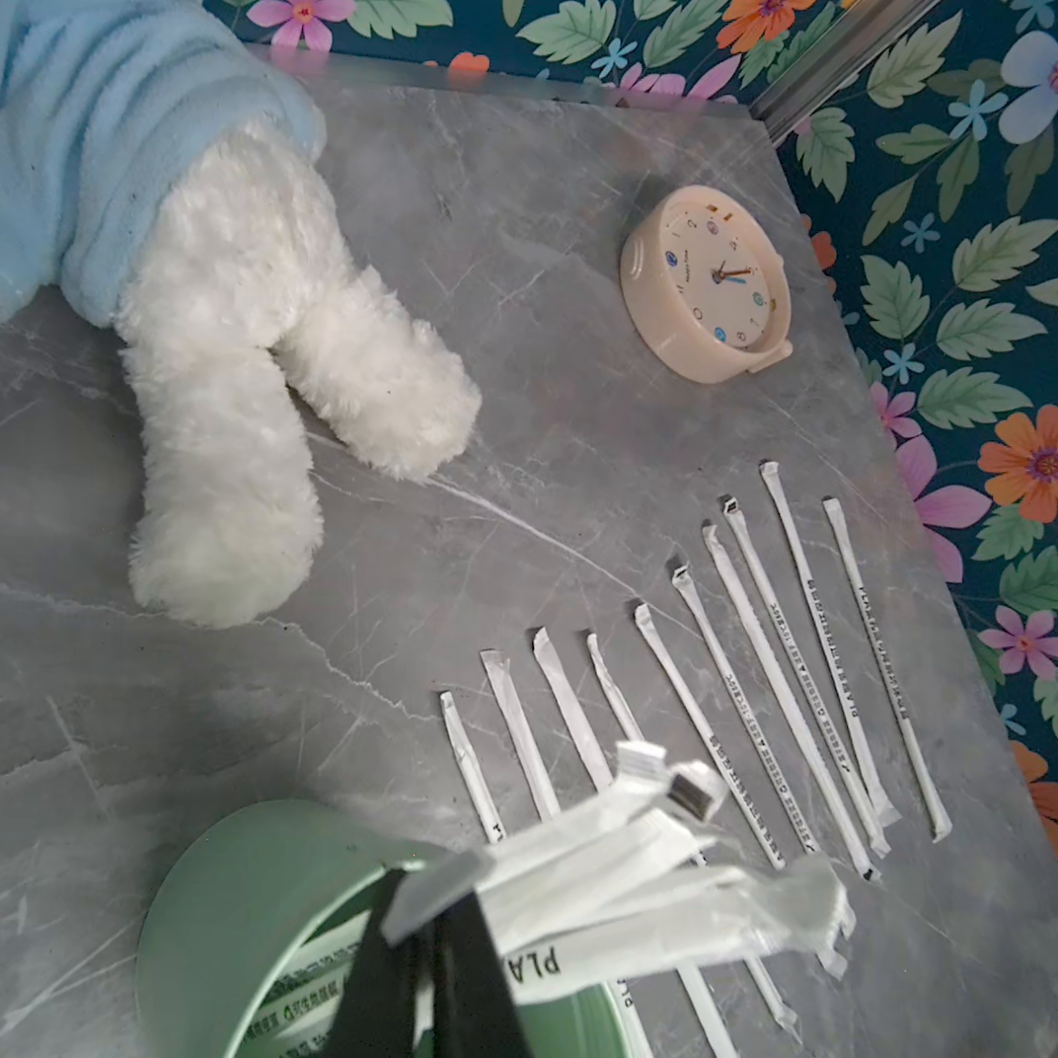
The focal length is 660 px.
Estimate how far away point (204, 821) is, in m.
0.27
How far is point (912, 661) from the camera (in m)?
0.50
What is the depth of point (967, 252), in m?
0.55
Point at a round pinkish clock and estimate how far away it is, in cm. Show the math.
Location: (706, 279)
Endpoints: (656, 204), (755, 372)
Apparent size = sqrt((755 - 656)**2 + (372 - 204)**2) = 195 px
Physical size ~ 12.4 cm
Depth = focal length * physical size / apparent size = 660 * 12.4 / 195 = 42.0 cm
